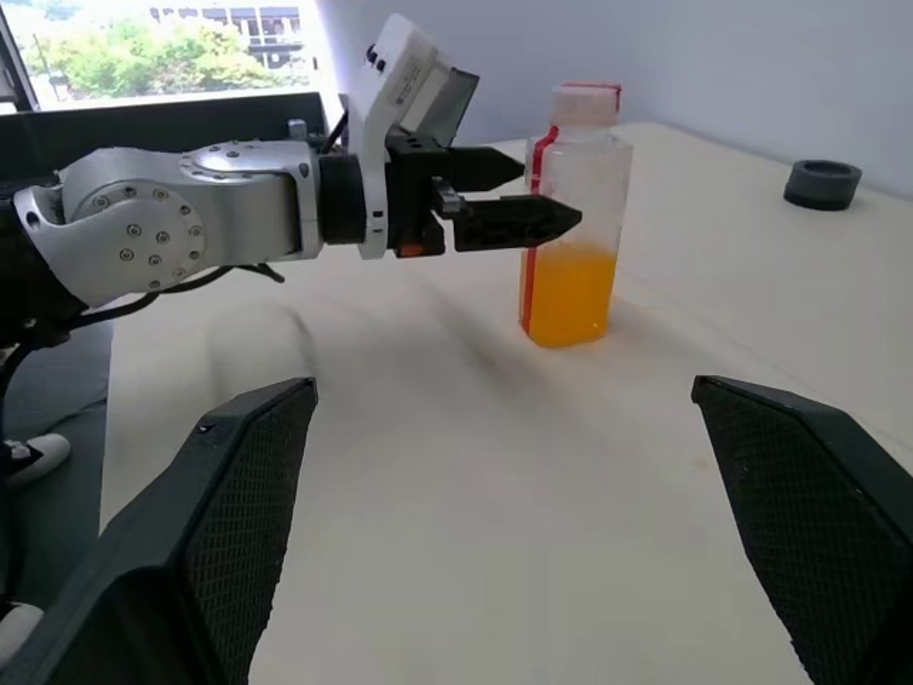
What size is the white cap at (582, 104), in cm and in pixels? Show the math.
Physical span ~ 3.5 cm
Endpoints: (554, 104), (619, 104)
Span in the image = 619 - 554 = 65 px
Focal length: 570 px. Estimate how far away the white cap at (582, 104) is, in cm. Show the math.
Distance from the camera = focal length * physical span / span in the image = 570 * 3.5 / 65 = 30.7 cm
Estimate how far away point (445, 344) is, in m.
0.378
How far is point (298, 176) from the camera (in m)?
0.276
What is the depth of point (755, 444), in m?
0.084
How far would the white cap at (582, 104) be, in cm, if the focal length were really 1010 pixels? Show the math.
Distance from the camera = focal length * physical span / span in the image = 1010 * 3.5 / 65 = 54.4 cm
